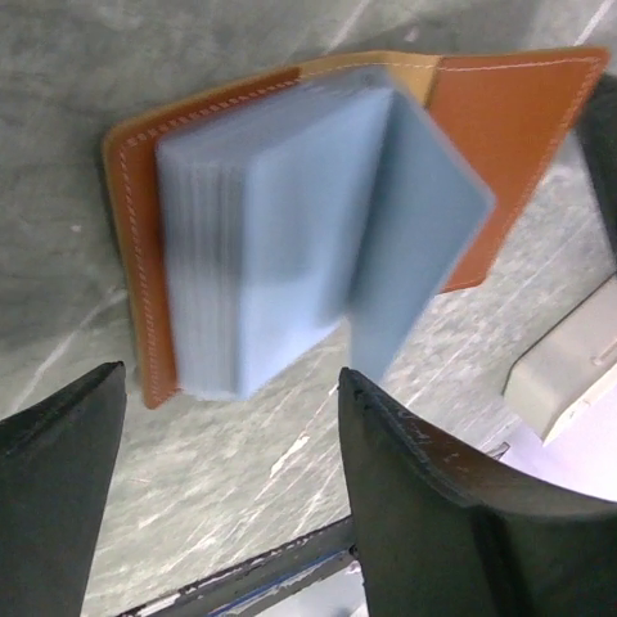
How should I move, left or right, to get my gripper in line with the top card at (x=422, y=212)?
right
How far forward, along the gripper's axis, is the top card at (x=422, y=212) from the tips of the jaws? Report lengths in mm.
34
